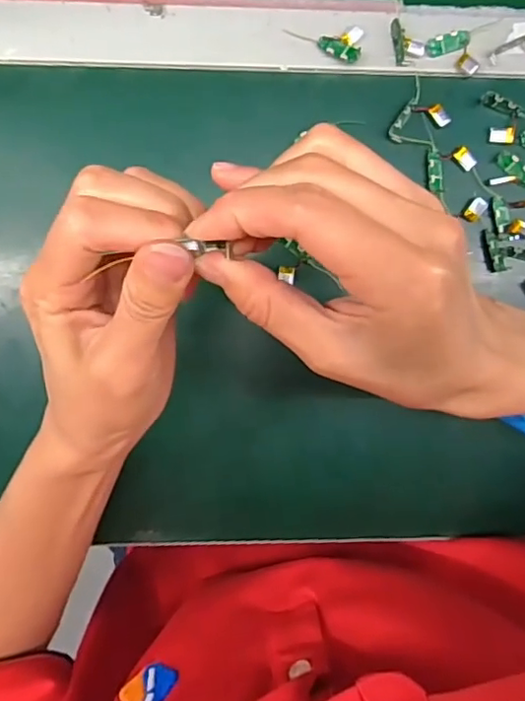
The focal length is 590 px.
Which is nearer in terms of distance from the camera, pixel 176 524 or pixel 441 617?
pixel 441 617

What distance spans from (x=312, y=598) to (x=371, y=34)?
0.348 meters

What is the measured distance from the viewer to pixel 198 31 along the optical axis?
36.3 cm

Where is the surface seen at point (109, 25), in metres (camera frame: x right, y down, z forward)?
(-0.096, -0.206, 0.361)

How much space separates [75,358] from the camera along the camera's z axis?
224 millimetres

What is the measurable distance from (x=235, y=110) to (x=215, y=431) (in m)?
0.204

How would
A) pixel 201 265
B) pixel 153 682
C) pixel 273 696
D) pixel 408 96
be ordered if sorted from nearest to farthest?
pixel 201 265 < pixel 273 696 < pixel 153 682 < pixel 408 96

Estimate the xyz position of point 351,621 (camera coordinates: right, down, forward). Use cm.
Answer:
(4.9, 14.6, 33.5)

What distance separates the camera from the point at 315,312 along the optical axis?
204 millimetres

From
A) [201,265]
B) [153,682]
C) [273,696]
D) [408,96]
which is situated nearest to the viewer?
[201,265]

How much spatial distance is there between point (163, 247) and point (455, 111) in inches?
10.17

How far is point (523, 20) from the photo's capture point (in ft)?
1.165

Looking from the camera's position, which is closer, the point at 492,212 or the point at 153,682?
the point at 153,682

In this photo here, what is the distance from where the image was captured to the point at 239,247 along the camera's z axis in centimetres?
20.9

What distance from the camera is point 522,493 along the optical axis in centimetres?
35.7

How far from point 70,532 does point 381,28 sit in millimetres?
345

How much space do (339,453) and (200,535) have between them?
102 millimetres

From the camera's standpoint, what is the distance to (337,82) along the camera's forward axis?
0.363 metres

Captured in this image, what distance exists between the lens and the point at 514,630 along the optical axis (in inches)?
11.80

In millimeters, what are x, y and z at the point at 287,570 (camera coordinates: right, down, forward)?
(16, 135, 381)

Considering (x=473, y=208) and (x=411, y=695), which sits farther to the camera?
(x=473, y=208)

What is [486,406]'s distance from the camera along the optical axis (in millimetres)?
234
